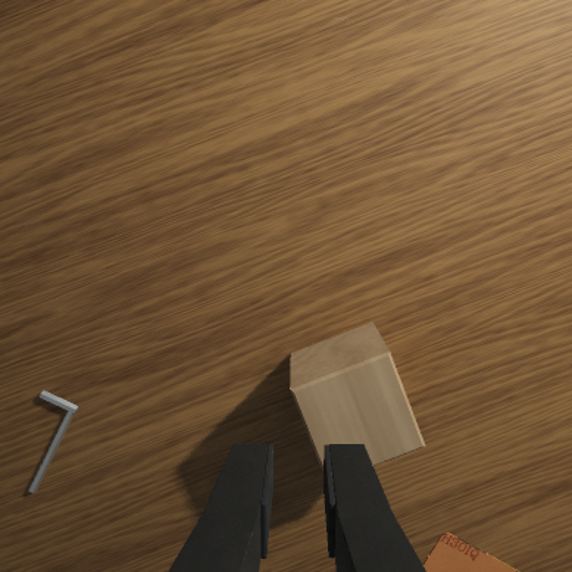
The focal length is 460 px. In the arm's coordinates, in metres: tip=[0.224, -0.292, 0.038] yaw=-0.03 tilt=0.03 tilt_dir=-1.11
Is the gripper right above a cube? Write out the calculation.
Cube: at (353, 396)
Going straight down, the gripper lands at: (296, 318)
Error right in the picture: about 0.022 m
Error up in the picture: about -0.017 m
Picture right, in the arm's axes = (cos(yaw), sin(yaw)) = (cos(-0.03), sin(-0.03)) = (1.000, -0.030)
Picture up, in the arm's axes = (-sin(yaw), cos(yaw)) = (0.030, 1.000)
Move = error right * picture right + error up * picture up = 0.022 * (1.000, -0.030) + (-0.017) * (0.030, 1.000) = (0.021, -0.018) m
New position = tip + move = (0.224, -0.292) + (0.021, -0.018) = (0.245, -0.310) m
Distance to move = sqrt(0.021^2 + (-0.018)^2) = 0.028 m
Lined up (within 0.02 m)? 0.028 >= 0.02, so no
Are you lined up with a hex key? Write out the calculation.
Hex key: at (56, 438)
Going straight down, the gripper lands at: (296, 318)
Error right in the picture: about -0.109 m
Error up in the picture: about -0.055 m
Picture right, in the arm's axes = (cos(yaw), sin(yaw)) = (cos(-0.03), sin(-0.03)) = (1.000, -0.030)
Picture up, in the arm's axes = (-sin(yaw), cos(yaw)) = (0.030, 1.000)
Move = error right * picture right + error up * picture up = -0.109 * (1.000, -0.030) + (-0.055) * (0.030, 1.000) = (-0.111, -0.052) m
New position = tip + move = (0.224, -0.292) + (-0.111, -0.052) = (0.113, -0.344) m
Distance to move = sqrt((-0.111)^2 + (-0.052)^2) = 0.123 m
Lined up (within 0.02 m)? 0.123 >= 0.02, so no
